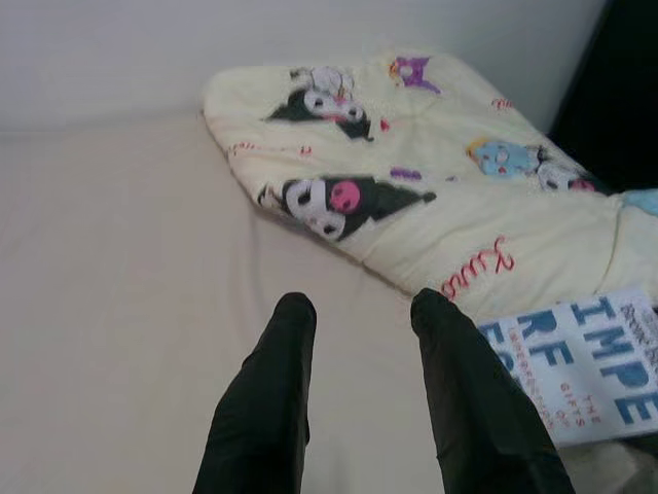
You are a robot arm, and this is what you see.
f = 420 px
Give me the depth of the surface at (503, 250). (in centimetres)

approximately 51.9 centimetres

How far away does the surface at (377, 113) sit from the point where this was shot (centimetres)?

approximately 82.5 centimetres

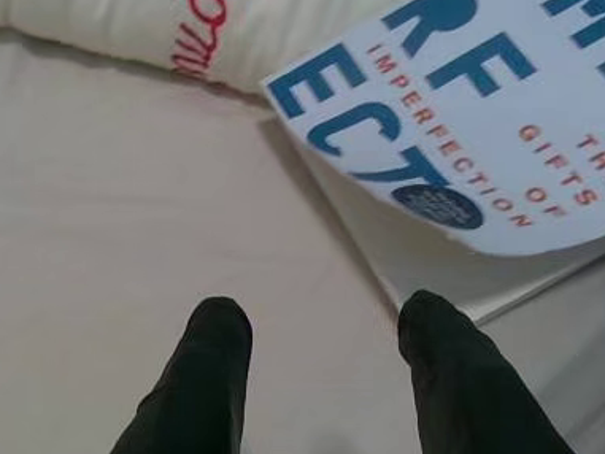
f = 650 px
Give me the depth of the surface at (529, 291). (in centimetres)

approximately 26.3 centimetres

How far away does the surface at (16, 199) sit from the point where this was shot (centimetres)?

approximately 30.1 centimetres

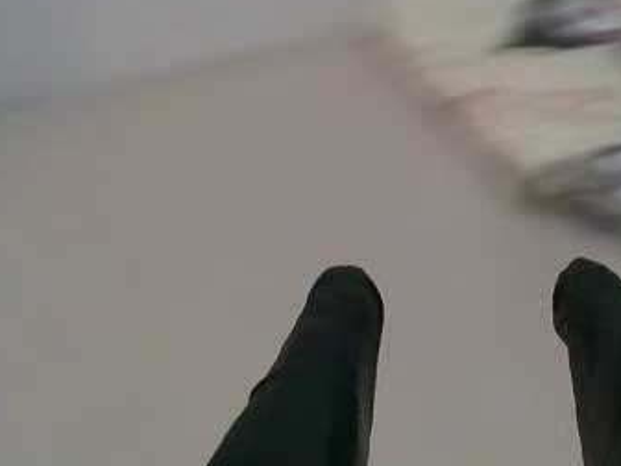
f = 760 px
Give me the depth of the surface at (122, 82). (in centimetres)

approximately 92.8 centimetres

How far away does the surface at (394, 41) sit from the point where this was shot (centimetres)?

approximately 85.0 centimetres

